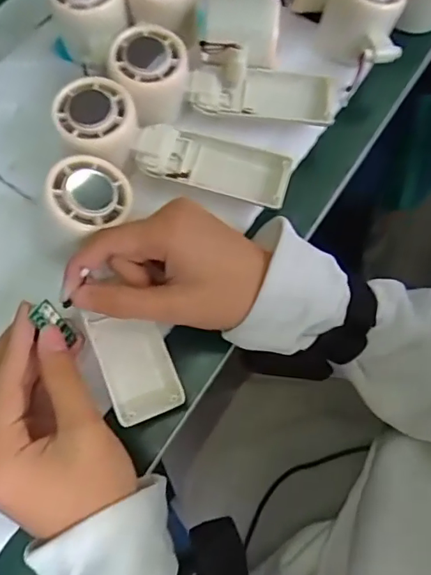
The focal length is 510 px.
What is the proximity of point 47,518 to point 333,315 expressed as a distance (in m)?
0.195

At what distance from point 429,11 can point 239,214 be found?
0.784 feet

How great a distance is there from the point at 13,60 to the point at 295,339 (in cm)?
32.6

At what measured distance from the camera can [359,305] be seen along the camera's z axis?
0.333 meters

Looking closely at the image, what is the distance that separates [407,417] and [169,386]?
166mm

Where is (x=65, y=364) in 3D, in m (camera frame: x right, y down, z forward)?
(-0.085, 0.043, 0.297)

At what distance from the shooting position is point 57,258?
1.122 ft

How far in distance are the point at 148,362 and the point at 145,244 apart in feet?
0.269

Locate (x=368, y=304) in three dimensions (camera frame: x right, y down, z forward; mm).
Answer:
(101, 11, 336)

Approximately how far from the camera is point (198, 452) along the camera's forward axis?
478mm

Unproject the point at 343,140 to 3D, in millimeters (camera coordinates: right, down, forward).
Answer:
(116, -133, 452)

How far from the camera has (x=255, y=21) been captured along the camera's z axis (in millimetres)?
402

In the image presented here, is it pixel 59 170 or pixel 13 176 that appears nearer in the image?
pixel 59 170

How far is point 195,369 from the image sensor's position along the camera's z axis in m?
0.391

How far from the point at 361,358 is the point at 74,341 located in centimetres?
18.9

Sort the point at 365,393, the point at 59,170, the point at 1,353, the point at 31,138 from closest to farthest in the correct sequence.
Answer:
the point at 1,353 → the point at 59,170 → the point at 365,393 → the point at 31,138

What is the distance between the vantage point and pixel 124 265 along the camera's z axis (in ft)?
1.030

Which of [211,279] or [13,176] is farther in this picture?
[13,176]

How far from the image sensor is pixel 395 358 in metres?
0.340

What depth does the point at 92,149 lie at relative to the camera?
340 mm

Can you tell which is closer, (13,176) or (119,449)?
(119,449)

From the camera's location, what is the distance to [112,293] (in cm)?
30.4

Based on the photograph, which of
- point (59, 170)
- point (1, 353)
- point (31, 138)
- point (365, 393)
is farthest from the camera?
point (31, 138)
